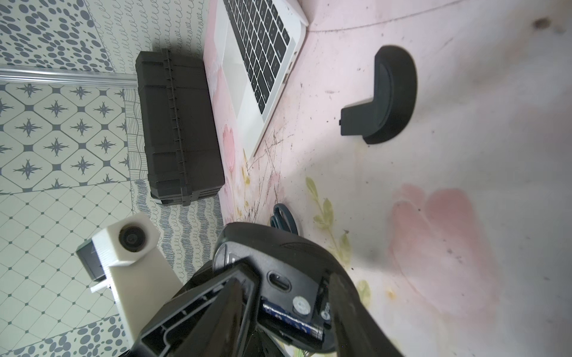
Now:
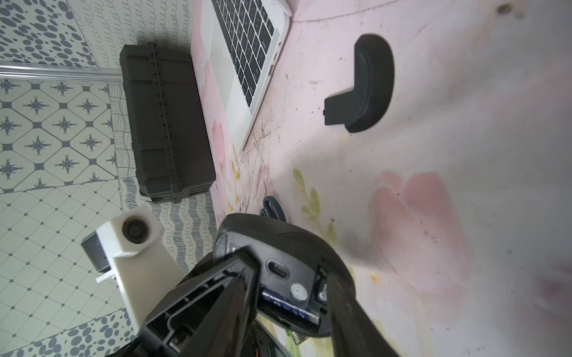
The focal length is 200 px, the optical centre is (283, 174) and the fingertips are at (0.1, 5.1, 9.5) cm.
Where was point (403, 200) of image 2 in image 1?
[424, 215]
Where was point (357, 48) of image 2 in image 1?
[377, 59]
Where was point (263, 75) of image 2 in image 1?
[277, 83]
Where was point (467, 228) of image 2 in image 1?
[496, 249]
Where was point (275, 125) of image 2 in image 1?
[288, 133]
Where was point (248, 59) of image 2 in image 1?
[261, 67]
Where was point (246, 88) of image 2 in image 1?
[259, 96]
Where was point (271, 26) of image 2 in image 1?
[287, 35]
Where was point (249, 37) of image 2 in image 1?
[264, 45]
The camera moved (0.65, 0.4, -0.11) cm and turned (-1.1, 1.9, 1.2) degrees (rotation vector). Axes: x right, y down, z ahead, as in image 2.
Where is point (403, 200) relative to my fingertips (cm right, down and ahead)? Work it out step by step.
Same point in image 1: (424, 215)
Lens distortion: small
With the camera's turn undone = (424, 215) rotated by (1.1, -1.9, -1.2) degrees = (415, 207)
Shift in x = 415 - 403 = 12 px
Pixels from centre = 415 - 283 = 132 px
Depth = (focal length * move right - pixels from centre * move ahead) / shift = (200 * 0.65 - 132 * (-0.11)) / 12 = (130 - (-14.52)) / 12 = 144.52 / 12 = 12.0 cm
Right of the camera ~ 7.2 cm
Down from the camera ~ 1.4 cm
Offset = (right, down, depth) - fingertips = (7.2, 1.4, 12.0) - (0.1, 5.1, 9.5) = (7.1, -3.7, 2.5) cm
Between the fingers? no
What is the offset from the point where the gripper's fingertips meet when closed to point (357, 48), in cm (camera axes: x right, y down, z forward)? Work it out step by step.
Same point in image 1: (377, 59)
Lens distortion: small
With the camera's turn undone = (377, 59) rotated by (1.1, -1.9, -1.2) degrees = (368, 54)
Shift in x = 368 - 357 = 11 px
Pixels from centre = 368 - 283 = 85 px
Depth = (focal length * move right - pixels from centre * move ahead) / shift = (200 * 0.65 - 85 * (-0.11)) / 11 = (130 - (-9.35)) / 11 = 139.35 / 11 = 12.7 cm
Right of the camera ~ 4.7 cm
Down from the camera ~ -7.5 cm
Offset = (right, down, depth) - fingertips = (4.7, -7.5, 12.7) - (0.1, 5.1, 9.5) = (4.6, -12.6, 3.2) cm
Between the fingers? no
